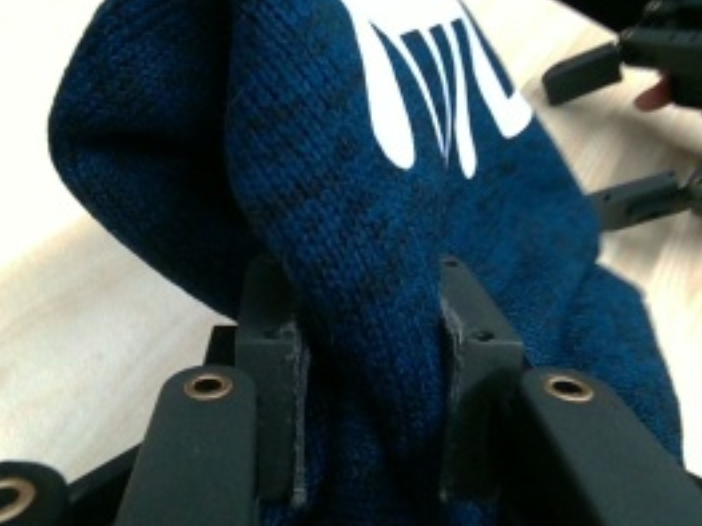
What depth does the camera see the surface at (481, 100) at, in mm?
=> 174 mm
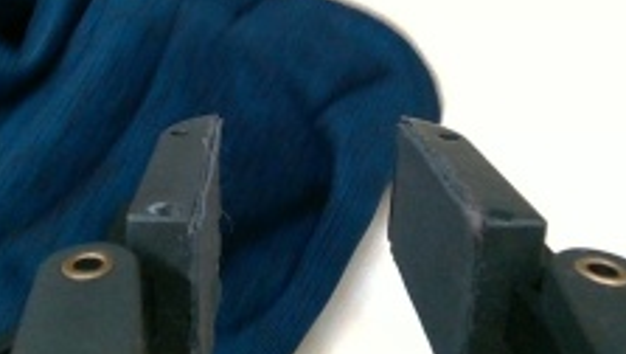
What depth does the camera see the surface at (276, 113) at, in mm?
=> 178 mm
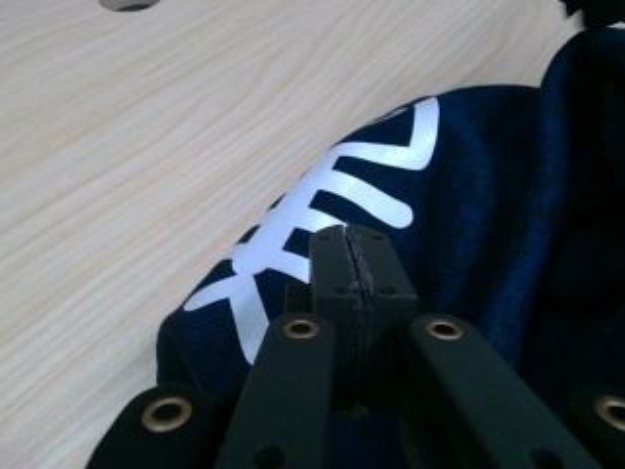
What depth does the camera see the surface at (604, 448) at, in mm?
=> 52 mm
